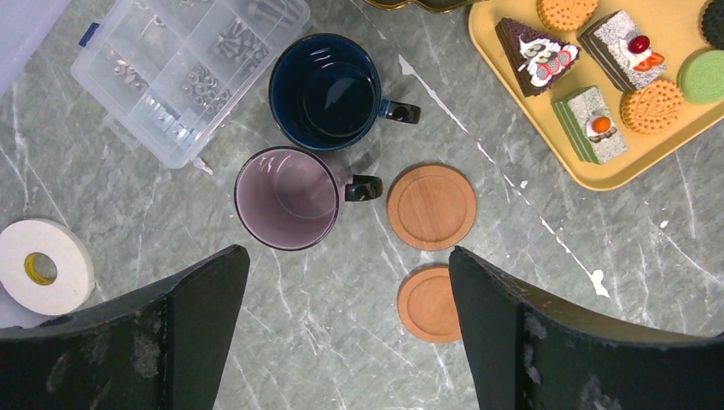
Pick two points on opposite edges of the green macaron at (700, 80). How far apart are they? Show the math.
Actual size ≈ 4.3 cm
Endpoints: (700, 54), (700, 104)
Apparent size = 104 - 54 = 50 px
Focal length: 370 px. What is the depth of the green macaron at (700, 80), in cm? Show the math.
Distance from the camera = focal length · actual size / apparent size = 370 · 4.3 / 50 = 31.8 cm
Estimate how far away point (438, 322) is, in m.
0.403
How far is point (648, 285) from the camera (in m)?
0.376
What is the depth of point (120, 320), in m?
0.073
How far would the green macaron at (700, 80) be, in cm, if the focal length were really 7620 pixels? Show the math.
Distance from the camera = focal length · actual size / apparent size = 7620 · 4.3 / 50 = 655.3 cm
